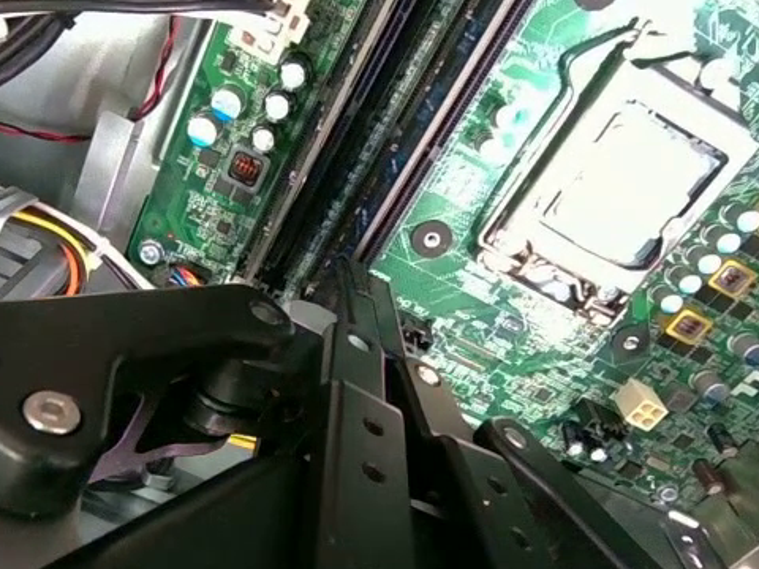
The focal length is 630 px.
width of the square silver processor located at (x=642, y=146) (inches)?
I'd put it at 2.0 inches.
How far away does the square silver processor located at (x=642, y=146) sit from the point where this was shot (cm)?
Depth: 16.5 centimetres.
